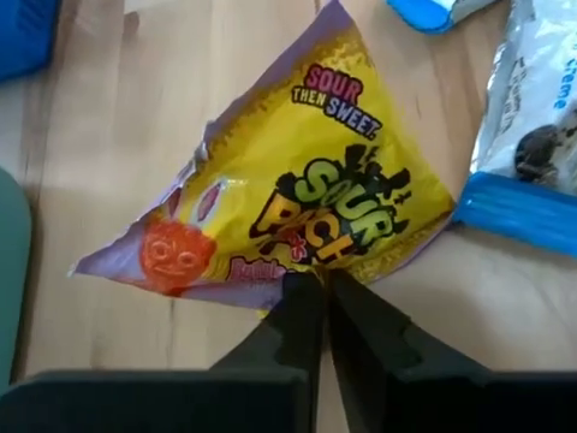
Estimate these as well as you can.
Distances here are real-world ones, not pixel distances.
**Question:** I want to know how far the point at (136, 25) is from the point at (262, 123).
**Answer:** roughly 11.3 centimetres

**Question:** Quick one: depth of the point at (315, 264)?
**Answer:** roughly 10.1 centimetres

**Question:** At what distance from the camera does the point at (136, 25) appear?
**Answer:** roughly 16.5 centimetres

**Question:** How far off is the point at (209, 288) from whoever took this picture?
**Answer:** roughly 10.3 centimetres

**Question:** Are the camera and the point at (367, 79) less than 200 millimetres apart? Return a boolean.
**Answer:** true

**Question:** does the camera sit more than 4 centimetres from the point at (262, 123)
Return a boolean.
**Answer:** true

